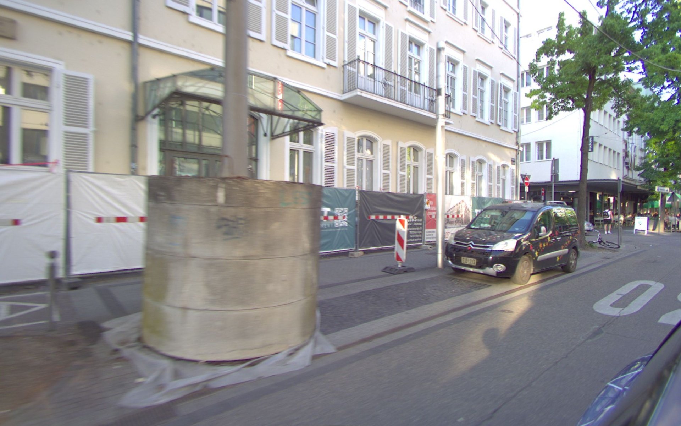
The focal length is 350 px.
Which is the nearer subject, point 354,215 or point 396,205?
point 354,215

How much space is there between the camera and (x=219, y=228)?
140 inches

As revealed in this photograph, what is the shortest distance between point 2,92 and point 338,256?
7.94 metres

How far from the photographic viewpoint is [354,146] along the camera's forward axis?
11633mm

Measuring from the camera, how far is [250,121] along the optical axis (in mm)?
4569

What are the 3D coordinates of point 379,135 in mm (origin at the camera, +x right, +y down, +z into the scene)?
(1553, -2497, 12497)

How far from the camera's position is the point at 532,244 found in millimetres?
7639

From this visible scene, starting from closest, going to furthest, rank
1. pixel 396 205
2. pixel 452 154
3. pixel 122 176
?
pixel 122 176 < pixel 396 205 < pixel 452 154

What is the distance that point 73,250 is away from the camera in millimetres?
6286

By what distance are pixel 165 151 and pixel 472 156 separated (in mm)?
13426

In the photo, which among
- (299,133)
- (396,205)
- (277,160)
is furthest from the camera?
(396,205)

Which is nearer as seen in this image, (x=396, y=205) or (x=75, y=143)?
(x=75, y=143)

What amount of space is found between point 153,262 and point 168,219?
1.71 ft

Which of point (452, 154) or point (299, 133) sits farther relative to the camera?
point (452, 154)

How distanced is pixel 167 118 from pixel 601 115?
35185mm

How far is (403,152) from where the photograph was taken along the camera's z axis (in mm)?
13273

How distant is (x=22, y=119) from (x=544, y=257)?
431 inches

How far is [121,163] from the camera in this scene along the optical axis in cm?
740

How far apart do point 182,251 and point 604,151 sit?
125 ft

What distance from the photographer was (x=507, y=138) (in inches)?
749

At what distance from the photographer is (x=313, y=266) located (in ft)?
28.5

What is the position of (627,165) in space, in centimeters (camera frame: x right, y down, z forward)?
(3133, -444, 3785)

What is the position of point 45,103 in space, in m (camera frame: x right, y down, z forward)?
(-5.55, -1.94, 6.73)
